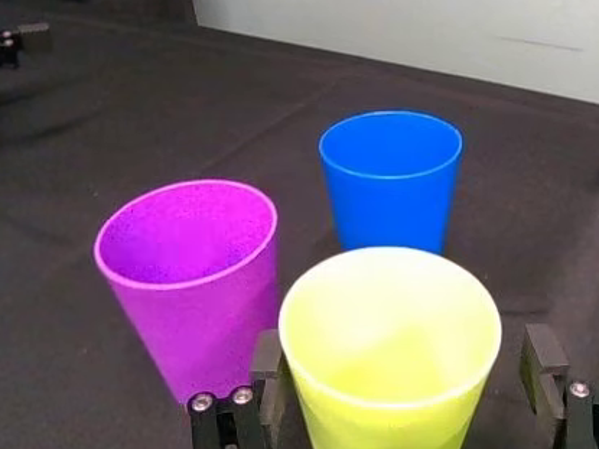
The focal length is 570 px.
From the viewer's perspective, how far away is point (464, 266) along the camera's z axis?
0.979 feet

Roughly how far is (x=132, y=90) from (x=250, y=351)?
386 mm

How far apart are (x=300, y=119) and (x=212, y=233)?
0.776 ft

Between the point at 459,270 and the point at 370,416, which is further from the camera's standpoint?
the point at 459,270

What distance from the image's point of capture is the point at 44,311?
304 millimetres

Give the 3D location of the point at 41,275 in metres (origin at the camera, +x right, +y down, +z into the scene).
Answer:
(-0.139, 0.027, 0.328)

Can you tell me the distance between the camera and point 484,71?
76.2 cm

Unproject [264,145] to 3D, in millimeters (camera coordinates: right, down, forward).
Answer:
(-25, -60, 429)

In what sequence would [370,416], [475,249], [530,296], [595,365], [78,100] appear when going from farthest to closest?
1. [78,100]
2. [475,249]
3. [530,296]
4. [595,365]
5. [370,416]

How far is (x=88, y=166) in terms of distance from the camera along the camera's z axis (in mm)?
426

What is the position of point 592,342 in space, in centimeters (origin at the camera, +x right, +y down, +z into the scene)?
(13.4, 5.5, 24.7)

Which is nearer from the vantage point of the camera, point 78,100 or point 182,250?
point 182,250

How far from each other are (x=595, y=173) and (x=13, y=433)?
1.153 feet

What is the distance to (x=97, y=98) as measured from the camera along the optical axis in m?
0.527

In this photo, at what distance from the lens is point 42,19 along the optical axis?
0.754 metres

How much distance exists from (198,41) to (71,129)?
22.2 centimetres

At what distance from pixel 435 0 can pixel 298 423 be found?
67.7cm

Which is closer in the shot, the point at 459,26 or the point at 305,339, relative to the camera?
the point at 305,339

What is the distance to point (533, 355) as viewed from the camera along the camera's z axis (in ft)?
0.535

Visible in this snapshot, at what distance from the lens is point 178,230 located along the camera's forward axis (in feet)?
0.793

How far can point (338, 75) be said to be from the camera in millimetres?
532

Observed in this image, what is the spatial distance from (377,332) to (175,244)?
9.6 centimetres

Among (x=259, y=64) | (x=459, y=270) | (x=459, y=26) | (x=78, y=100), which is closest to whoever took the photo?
(x=459, y=270)
